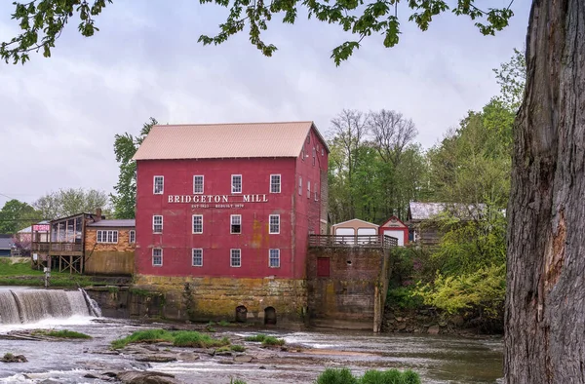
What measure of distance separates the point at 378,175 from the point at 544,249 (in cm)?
6336

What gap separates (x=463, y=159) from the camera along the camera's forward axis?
42.6m

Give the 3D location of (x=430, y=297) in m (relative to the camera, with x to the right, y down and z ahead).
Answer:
(6.98, 5.35, 39.69)

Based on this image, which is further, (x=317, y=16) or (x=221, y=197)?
(x=221, y=197)

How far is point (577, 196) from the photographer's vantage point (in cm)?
525

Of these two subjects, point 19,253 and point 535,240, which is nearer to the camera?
point 535,240

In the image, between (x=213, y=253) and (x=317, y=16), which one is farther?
(x=213, y=253)

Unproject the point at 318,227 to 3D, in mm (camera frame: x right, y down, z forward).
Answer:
(1704, 2348, 51781)

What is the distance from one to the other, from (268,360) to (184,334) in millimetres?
5443

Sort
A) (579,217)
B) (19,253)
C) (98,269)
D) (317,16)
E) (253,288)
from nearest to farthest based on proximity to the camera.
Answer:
(579,217)
(317,16)
(253,288)
(98,269)
(19,253)

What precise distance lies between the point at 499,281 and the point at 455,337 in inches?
218

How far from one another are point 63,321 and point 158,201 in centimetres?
977

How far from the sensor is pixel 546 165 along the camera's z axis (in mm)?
5648

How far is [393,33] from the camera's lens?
9039 millimetres

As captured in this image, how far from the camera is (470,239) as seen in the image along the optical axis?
39.8 m

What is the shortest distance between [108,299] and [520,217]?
136 feet

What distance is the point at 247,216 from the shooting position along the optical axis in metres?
46.2

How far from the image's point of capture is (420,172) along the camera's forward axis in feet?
224

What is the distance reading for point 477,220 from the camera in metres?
38.6

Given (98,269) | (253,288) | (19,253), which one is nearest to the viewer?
(253,288)

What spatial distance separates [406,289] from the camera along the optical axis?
46938 mm

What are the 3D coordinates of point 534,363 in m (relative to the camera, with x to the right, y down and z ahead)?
(1.71, 1.21, 5.54)

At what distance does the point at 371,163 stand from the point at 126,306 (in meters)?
29.9
